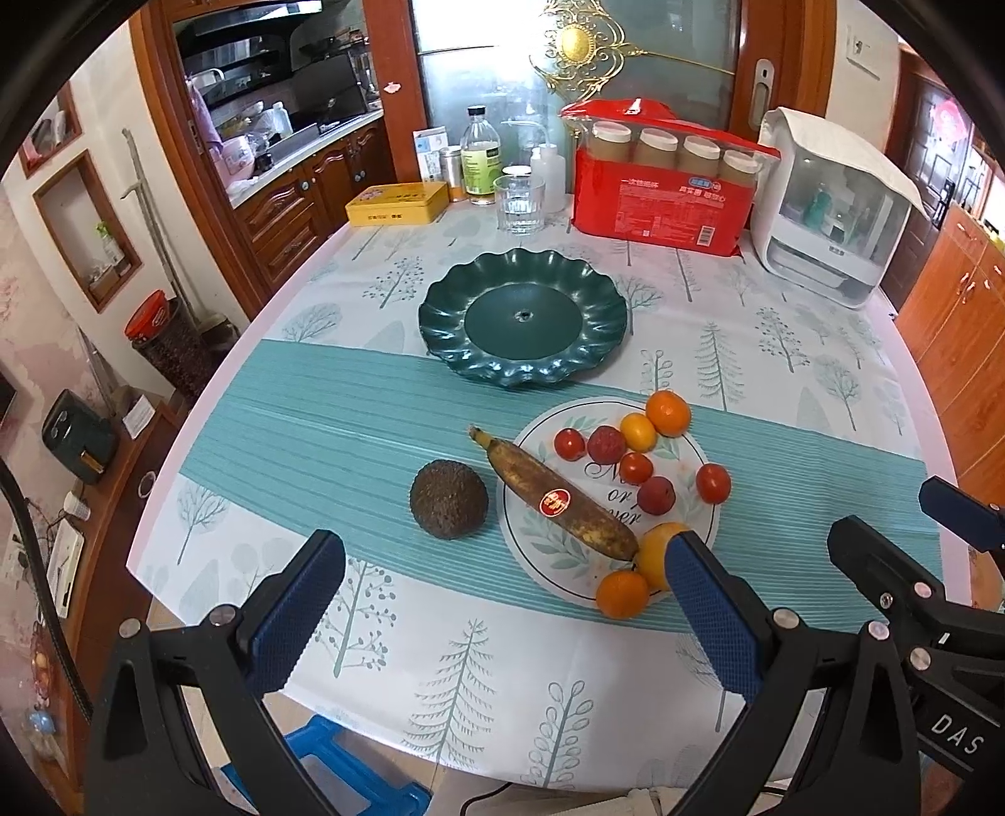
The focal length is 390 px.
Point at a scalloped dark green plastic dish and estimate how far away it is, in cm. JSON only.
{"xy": [518, 316], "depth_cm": 44.5}
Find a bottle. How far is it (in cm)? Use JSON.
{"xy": [479, 145], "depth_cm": 55.4}
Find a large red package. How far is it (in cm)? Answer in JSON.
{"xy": [664, 188], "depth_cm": 44.5}
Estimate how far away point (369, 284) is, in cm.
52.1
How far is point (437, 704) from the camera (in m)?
0.234
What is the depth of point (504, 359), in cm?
40.9
